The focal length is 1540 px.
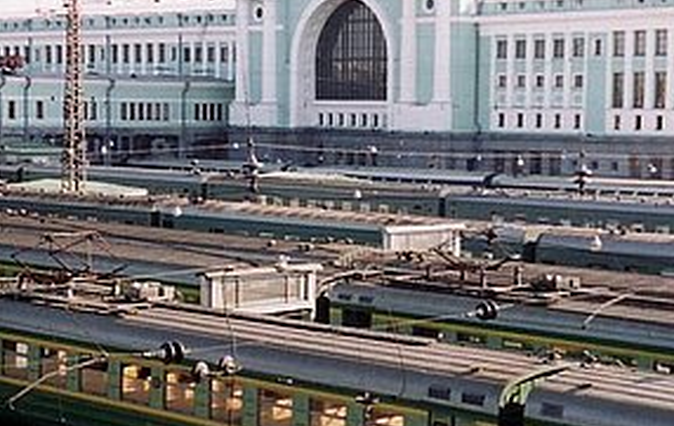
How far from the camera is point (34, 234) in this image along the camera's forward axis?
1592 inches

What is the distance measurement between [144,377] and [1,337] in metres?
3.97

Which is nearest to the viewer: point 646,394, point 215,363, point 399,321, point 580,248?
point 646,394

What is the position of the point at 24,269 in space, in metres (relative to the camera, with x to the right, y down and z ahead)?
(-6.91, 1.26, 34.36)

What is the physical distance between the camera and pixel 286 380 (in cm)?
2199

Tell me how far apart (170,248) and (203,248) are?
2.84 ft

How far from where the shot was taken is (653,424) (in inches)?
702

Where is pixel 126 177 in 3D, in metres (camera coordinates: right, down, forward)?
(-10.29, -1.71, 75.75)

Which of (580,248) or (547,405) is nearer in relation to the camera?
(547,405)

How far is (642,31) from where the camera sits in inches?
3122

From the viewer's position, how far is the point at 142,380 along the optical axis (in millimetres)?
24221

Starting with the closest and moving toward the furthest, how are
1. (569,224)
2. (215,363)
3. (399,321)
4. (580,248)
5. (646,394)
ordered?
(646,394)
(215,363)
(399,321)
(580,248)
(569,224)

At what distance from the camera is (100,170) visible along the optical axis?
75.8 m

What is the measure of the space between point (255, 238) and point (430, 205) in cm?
1649

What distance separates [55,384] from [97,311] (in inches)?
62.7

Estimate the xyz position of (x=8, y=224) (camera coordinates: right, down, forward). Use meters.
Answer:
(-9.14, 0.34, 43.24)

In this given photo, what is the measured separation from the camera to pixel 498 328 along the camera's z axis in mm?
26139

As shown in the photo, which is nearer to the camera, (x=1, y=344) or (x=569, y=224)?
(x=1, y=344)

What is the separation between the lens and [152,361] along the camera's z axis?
24.0m

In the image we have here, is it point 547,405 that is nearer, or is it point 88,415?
point 547,405

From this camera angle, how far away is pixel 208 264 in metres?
32.7

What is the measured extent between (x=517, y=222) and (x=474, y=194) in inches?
222

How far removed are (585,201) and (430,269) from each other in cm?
2198
